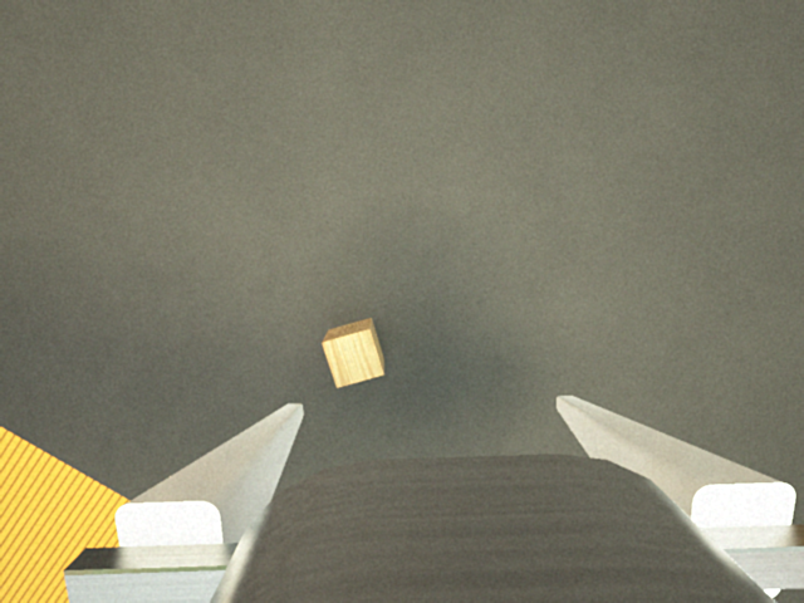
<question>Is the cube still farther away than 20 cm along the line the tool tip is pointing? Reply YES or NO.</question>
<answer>NO.</answer>
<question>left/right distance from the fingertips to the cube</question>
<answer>Left 3.6 cm.</answer>
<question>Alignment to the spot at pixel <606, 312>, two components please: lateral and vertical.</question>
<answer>Right 12.4 cm, up 0.6 cm.</answer>
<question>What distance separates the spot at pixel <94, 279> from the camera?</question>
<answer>24.8 cm.</answer>
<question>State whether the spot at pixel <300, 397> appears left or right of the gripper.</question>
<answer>Left.</answer>
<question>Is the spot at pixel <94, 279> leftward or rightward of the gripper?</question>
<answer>Left.</answer>
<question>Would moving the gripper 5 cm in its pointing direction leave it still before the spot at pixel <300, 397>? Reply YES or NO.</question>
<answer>YES.</answer>
